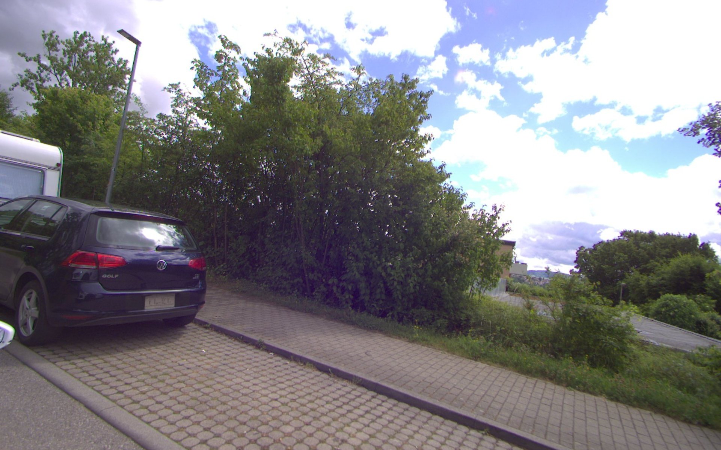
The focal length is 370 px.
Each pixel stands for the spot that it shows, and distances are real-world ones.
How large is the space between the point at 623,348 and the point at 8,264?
7.81 m

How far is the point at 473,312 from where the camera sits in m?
6.69

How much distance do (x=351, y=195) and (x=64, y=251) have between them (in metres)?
4.53

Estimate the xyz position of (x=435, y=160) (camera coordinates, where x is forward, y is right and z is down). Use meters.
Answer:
(8.00, 1.57, -1.56)

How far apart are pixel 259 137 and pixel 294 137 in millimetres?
2298

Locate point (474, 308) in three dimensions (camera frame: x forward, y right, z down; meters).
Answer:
(6.85, 2.08, 1.30)

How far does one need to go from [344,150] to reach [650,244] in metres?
54.3

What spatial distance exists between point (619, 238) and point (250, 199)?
166 feet

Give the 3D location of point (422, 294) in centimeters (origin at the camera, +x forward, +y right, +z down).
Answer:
(688, 112, 107)

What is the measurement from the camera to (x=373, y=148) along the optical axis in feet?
23.7

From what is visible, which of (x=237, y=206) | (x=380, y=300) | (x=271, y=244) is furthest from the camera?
(x=237, y=206)

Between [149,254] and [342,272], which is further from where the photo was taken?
[342,272]

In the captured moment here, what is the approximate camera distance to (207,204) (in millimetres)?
9659

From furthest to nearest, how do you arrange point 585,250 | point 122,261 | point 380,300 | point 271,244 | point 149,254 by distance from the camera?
1. point 585,250
2. point 271,244
3. point 380,300
4. point 149,254
5. point 122,261

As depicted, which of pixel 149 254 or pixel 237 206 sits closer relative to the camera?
pixel 149 254

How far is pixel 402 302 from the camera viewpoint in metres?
6.93

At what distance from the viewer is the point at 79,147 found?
14.1 meters

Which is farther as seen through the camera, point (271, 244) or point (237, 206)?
point (237, 206)

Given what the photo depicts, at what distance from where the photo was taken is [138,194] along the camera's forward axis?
1271 cm

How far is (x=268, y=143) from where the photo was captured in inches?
298

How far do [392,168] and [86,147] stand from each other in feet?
35.1

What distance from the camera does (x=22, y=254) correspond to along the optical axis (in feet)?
12.2

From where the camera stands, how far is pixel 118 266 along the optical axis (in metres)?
3.76
